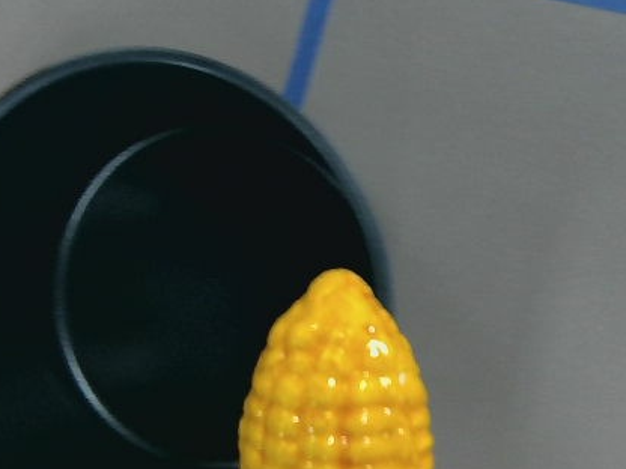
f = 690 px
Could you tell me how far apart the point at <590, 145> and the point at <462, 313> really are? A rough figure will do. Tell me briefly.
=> roughly 8cm
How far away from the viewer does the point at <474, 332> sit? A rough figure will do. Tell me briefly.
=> Around 29cm.
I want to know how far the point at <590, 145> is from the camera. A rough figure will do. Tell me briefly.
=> I'd estimate 29cm.
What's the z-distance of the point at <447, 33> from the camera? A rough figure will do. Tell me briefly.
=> Close to 30cm.
